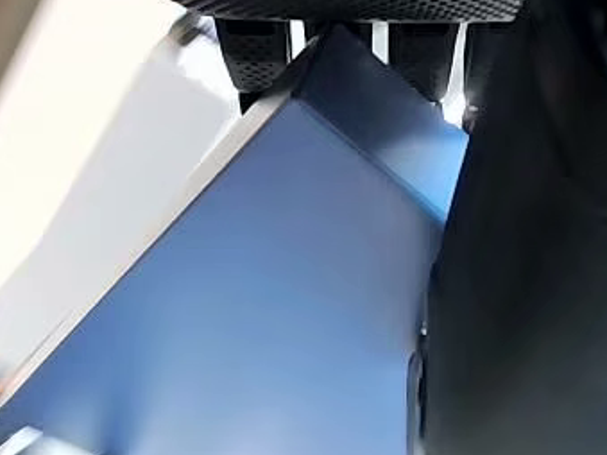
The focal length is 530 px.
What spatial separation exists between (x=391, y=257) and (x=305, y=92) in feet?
0.092

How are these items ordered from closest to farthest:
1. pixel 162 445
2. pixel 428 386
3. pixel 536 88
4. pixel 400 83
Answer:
pixel 536 88 < pixel 428 386 < pixel 400 83 < pixel 162 445

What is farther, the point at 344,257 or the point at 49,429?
the point at 49,429

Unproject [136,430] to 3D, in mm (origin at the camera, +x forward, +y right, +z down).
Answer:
(128, -35, 43)

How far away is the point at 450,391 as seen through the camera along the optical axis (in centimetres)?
6.9

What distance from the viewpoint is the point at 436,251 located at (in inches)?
3.13

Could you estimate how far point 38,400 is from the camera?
0.133m

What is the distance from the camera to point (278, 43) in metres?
0.112

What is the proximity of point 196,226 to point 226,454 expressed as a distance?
58mm

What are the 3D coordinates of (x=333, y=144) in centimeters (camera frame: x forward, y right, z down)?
(7.4, 0.4, -1.2)

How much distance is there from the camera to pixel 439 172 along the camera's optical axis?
0.082 metres

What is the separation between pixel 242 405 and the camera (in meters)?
0.112

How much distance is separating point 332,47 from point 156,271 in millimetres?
50

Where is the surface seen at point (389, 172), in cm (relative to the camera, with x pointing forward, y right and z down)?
(7.5, 1.2, -0.8)

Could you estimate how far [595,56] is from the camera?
0.140 ft

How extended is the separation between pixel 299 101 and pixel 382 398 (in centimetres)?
5.7

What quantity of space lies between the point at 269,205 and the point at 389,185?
0.020 metres

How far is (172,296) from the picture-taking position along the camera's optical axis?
100 millimetres

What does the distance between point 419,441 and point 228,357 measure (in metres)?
0.040

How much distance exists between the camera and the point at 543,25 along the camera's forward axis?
1.97 inches

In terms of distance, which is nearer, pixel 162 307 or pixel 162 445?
pixel 162 307

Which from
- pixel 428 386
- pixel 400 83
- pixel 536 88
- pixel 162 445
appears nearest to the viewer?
pixel 536 88

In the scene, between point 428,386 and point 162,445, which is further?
point 162,445
